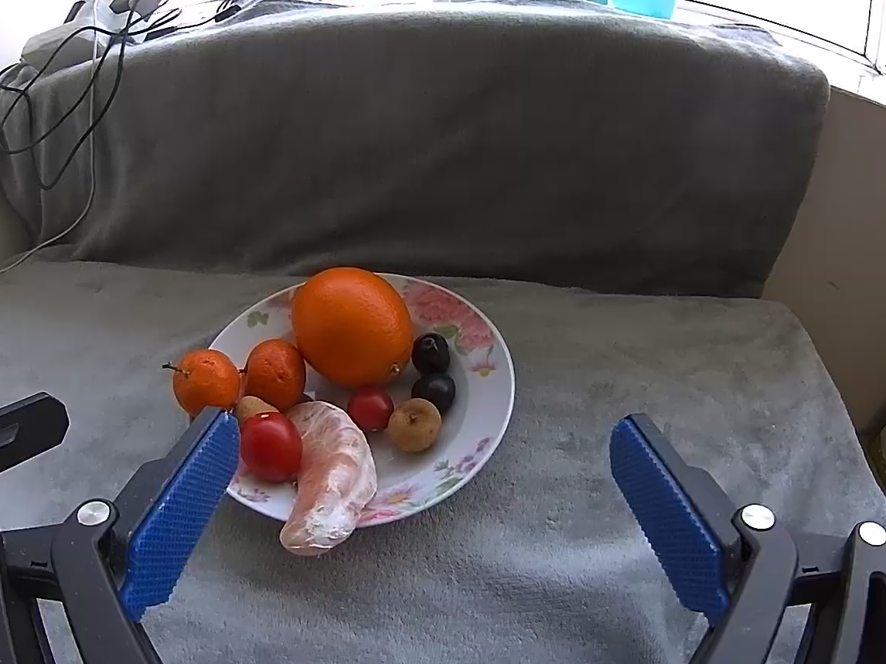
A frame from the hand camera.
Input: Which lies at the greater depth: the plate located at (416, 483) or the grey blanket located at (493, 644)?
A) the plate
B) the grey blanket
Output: A
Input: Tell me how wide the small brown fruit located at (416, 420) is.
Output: 2.5 centimetres
